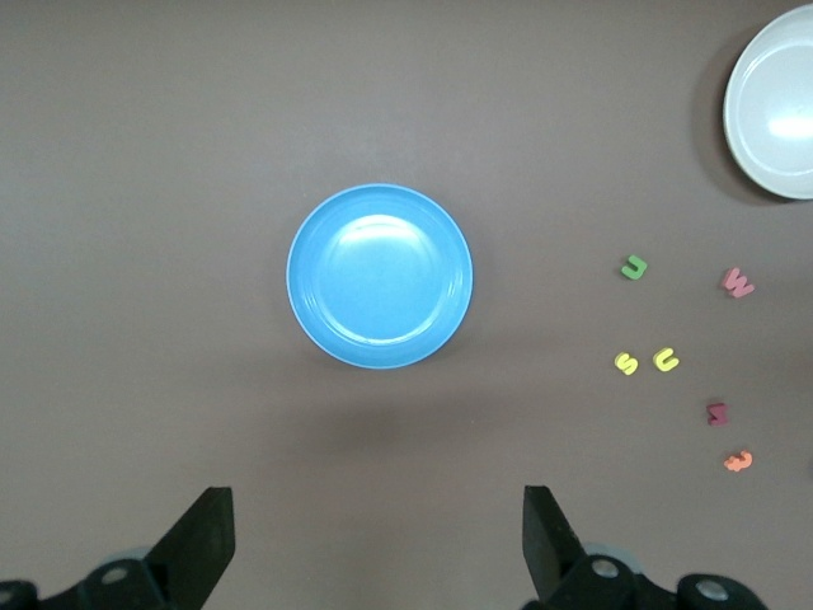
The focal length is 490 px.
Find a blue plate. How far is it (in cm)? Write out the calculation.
Location: (379, 276)
Opposite edges: (285, 277), (473, 277)
Size in the image = 473 - 285 = 188 px
True size: about 20.0 cm
Distance from the camera = focal length * true size / size in the image = 490 * 20.0 / 188 = 52.1 cm
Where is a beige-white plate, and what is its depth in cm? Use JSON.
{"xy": [775, 109], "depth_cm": 53.8}
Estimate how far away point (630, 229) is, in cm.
55.4
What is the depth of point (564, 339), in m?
0.567
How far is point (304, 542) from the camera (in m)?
0.584
